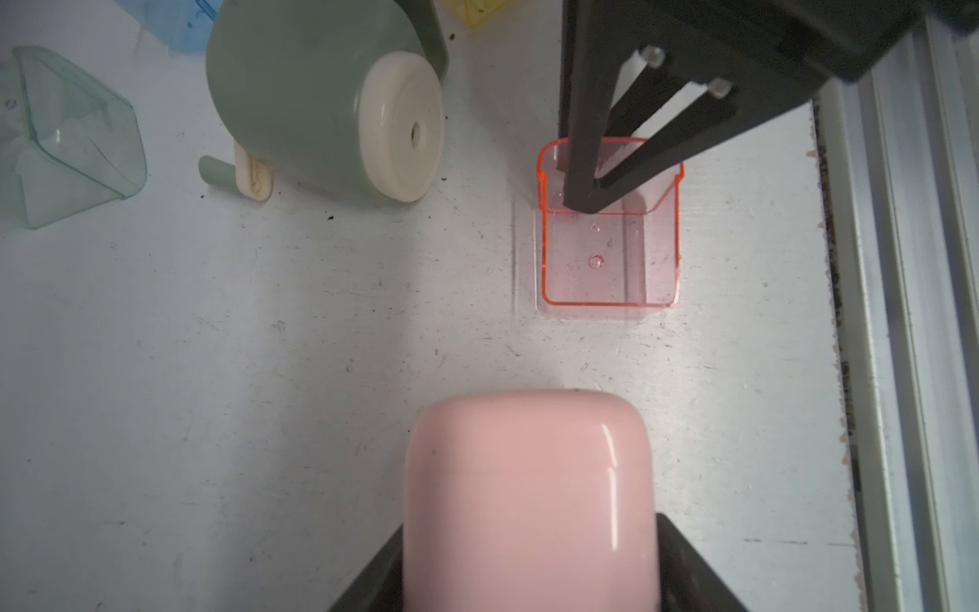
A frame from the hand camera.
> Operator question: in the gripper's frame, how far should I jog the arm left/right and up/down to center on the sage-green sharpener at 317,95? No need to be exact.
You'd move 3 in to the left and 4 in up.
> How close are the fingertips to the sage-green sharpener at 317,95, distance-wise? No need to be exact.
The gap is 6 in.
